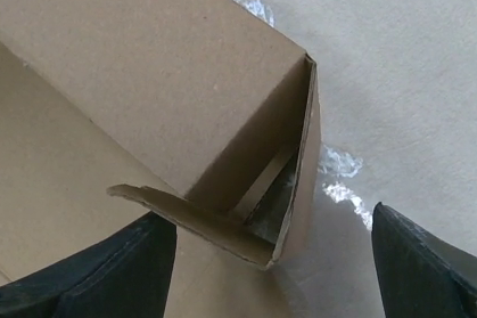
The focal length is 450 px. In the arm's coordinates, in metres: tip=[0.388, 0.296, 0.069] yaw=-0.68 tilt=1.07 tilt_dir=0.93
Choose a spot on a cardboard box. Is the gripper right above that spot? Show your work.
Cardboard box: at (112, 71)
Going straight down, the gripper lands at: (284, 223)
Gap right in the image ≈ -0.036 m
Gap up in the image ≈ 0.034 m
Image right, in the arm's axes = (cos(yaw), sin(yaw)) = (cos(-0.68), sin(-0.68)) = (0.778, -0.629)
Image up, in the arm's axes = (-sin(yaw), cos(yaw)) = (0.629, 0.778)
Move = gap right × image right + gap up × image up = -0.036 × (0.778, -0.629) + 0.034 × (0.629, 0.778) = (-0.007, 0.049) m
Target = tip + move = (0.388, 0.296) + (-0.007, 0.049) = (0.381, 0.345) m
Distance to move = √((-0.007)² + 0.049²) = 0.049 m
Lined up (within 0.02 m)? 0.049 ≥ 0.02, so no
